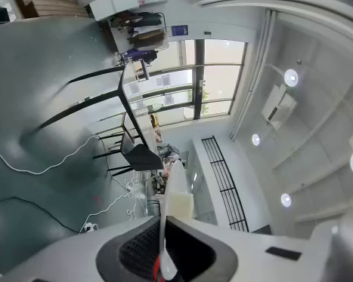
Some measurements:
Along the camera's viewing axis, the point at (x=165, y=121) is 5.61 m out.
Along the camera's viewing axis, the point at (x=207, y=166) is 5.50 m out.
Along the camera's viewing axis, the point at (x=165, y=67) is 3.76 m out.
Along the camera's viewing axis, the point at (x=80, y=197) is 0.76 m out.
